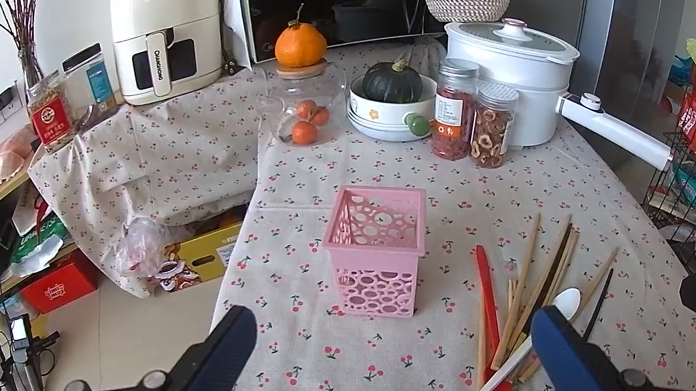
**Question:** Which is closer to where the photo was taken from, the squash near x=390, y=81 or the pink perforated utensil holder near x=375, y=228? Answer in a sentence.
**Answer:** Comparing the squash near x=390, y=81 with the pink perforated utensil holder near x=375, y=228, the nearer to the camera is the pink perforated utensil holder.

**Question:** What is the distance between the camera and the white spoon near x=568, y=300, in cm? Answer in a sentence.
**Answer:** In camera coordinates, the white spoon near x=568, y=300 has a depth of 29.7 centimeters.

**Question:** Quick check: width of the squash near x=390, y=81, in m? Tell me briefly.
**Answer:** Edge to edge, the squash near x=390, y=81 spans 0.096 meters.

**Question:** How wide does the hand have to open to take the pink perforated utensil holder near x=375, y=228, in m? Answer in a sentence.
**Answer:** The pink perforated utensil holder near x=375, y=228 is roughly 0.072 meters across.

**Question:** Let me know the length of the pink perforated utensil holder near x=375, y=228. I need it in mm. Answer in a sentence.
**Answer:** Lengthwise, the pink perforated utensil holder near x=375, y=228 comes in at around 117 millimeters.

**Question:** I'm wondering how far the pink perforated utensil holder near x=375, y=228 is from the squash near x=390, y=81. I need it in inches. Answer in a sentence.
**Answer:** The actual distance between the squash near x=390, y=81 and the pink perforated utensil holder near x=375, y=228 is close to 11.1 inches.

